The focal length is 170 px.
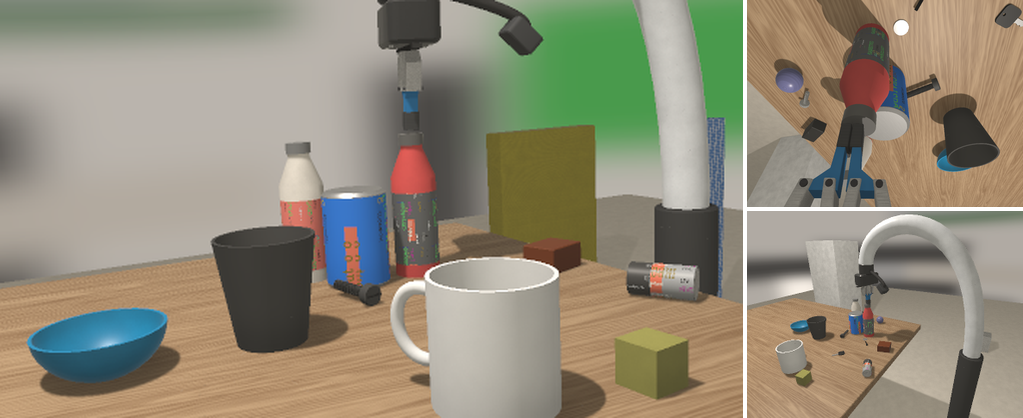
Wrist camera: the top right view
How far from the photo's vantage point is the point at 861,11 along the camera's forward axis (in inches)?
9.46

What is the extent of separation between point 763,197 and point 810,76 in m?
1.738

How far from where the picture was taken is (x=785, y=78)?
0.912 feet

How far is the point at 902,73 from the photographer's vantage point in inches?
11.87

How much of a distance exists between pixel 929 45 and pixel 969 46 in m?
0.064

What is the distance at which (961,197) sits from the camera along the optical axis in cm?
76.1

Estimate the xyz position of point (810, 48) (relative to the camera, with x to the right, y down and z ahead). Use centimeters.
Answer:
(-12.1, -8.9, 28.0)

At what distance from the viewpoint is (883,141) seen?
464 millimetres

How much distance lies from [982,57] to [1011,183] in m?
0.600

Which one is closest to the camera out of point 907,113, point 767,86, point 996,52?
point 907,113

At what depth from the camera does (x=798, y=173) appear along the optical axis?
1.596 metres

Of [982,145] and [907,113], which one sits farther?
[982,145]

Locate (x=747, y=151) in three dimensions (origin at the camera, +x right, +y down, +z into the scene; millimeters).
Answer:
(-1778, 616, 2233)

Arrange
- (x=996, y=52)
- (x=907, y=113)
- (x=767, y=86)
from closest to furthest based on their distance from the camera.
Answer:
(x=907, y=113), (x=996, y=52), (x=767, y=86)

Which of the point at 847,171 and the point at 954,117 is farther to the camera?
the point at 954,117

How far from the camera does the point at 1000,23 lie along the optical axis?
0.803ft

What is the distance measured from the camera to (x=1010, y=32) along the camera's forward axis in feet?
0.841

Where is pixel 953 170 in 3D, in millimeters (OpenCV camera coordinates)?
(198, 192, 499)

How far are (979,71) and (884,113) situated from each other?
0.200m

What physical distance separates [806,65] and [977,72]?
0.301 m

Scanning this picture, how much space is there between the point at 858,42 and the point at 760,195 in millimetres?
1912

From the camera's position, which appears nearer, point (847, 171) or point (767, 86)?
point (847, 171)

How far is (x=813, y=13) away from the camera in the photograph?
0.243 metres
